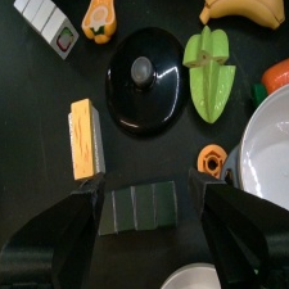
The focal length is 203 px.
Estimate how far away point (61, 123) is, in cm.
31.5
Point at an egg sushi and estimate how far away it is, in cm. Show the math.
Pixel: (85, 135)
Endpoints: (71, 141), (100, 137)
Apparent size = √((100 − 71)² + (141 − 137)²) = 29 px
Actual size ≈ 3.9 cm
Distance = focal length × actual size / apparent size = 203 × 3.9 / 29 = 27.3 cm
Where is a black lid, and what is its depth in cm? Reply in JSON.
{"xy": [148, 80], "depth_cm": 25.3}
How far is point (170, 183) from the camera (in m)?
0.222
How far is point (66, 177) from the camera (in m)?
0.299
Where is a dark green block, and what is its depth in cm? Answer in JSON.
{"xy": [139, 207], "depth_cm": 22.6}
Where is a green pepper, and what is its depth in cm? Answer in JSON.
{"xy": [210, 74], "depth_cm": 22.1}
